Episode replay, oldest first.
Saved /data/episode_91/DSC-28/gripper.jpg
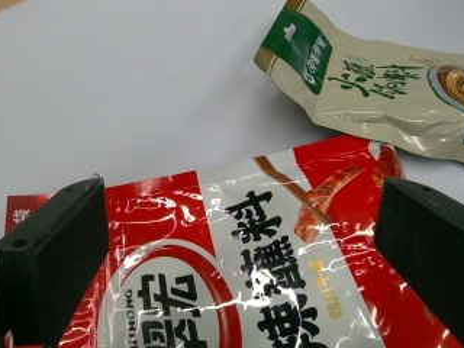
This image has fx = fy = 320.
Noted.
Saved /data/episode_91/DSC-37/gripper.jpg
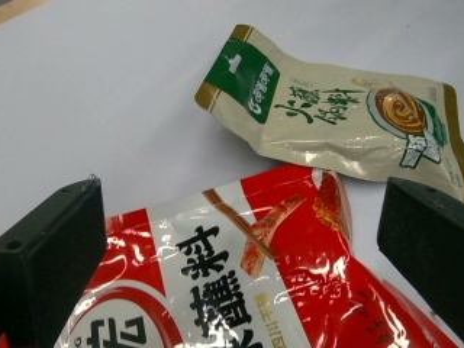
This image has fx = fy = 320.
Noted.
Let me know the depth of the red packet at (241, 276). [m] 0.159 m.
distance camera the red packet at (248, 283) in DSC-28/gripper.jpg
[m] 0.151 m.
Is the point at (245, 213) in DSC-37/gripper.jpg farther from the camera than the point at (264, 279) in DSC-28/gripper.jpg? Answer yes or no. Yes.
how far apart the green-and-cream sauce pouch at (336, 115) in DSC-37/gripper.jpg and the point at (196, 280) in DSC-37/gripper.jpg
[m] 0.141 m.
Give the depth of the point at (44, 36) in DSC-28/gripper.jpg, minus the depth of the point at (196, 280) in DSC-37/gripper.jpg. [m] 0.116 m.
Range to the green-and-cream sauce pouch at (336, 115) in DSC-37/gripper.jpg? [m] 0.219 m.
